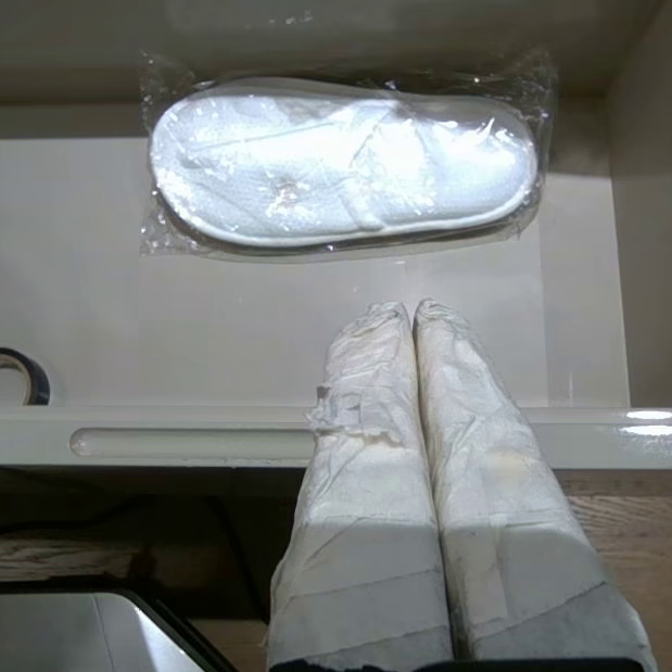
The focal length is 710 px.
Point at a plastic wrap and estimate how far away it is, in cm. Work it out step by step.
Pixel: (316, 164)
Edges: (150, 160), (548, 151)
Size in pixels = √((548 - 150)² + (160 - 151)²) = 398 px
Actual size ≈ 28.4 cm
Depth = focal length × actual size / size in pixels = 710 × 28.4 / 398 = 50.7 cm
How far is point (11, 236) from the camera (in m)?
0.522
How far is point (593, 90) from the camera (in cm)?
53.4
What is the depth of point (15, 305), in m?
0.509
